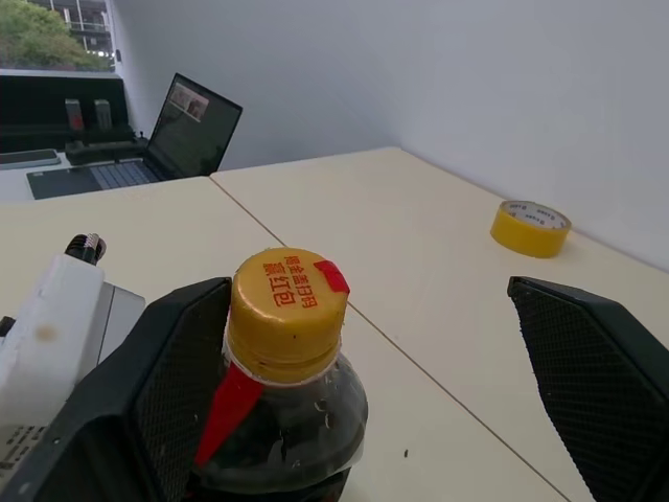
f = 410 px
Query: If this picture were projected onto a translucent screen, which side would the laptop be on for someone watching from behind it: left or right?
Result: Right
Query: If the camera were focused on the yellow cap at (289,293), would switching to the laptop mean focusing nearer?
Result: No
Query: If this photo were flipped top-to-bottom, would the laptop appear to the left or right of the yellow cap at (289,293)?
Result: Left
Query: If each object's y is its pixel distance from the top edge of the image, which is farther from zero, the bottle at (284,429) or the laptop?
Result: The bottle
